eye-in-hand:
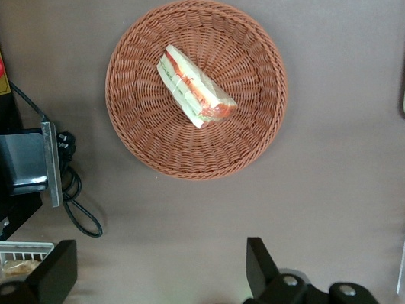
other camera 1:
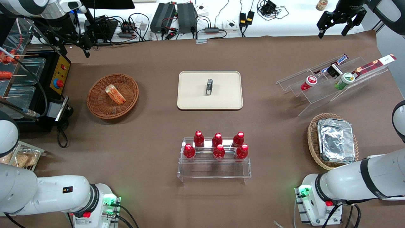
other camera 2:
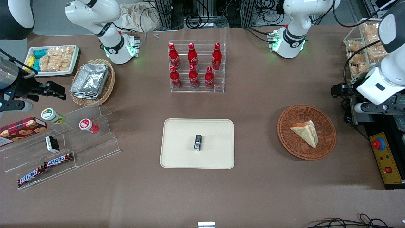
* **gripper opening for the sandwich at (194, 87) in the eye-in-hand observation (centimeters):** 6
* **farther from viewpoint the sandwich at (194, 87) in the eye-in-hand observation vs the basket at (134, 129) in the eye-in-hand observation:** basket
